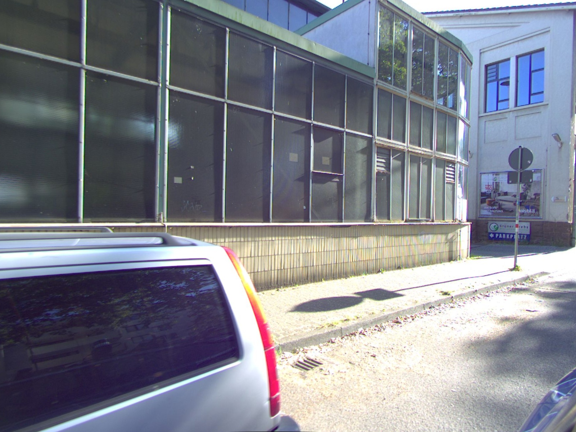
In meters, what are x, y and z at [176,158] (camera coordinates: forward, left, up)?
(5.24, 1.65, 0.83)

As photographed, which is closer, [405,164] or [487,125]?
[405,164]

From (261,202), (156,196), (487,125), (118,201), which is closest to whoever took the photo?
(118,201)

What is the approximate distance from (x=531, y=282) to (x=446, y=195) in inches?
146

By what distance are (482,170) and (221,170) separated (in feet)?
64.3

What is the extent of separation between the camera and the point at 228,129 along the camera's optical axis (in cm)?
575

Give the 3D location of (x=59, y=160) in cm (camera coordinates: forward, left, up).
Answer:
(427, 280, 66)

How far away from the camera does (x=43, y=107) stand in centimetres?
418

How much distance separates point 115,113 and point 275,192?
2.87 meters

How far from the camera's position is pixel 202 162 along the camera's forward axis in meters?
5.49

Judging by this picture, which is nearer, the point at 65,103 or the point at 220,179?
the point at 65,103

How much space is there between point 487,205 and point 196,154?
19.9 m

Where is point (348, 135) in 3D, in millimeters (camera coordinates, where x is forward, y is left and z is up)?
(8842, -1474, 1916)

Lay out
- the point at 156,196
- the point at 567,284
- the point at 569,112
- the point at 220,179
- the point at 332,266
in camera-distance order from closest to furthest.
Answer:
the point at 156,196 → the point at 220,179 → the point at 332,266 → the point at 567,284 → the point at 569,112

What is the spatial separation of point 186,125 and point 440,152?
7664mm

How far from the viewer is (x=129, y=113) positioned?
482 cm

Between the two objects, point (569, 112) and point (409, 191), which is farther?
point (569, 112)

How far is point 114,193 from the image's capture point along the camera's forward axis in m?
4.66

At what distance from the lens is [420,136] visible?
9.68 m

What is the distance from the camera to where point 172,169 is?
5221 mm

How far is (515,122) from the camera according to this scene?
19.7 metres

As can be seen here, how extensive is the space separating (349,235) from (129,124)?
15.7 feet

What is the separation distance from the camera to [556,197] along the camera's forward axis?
1822 cm
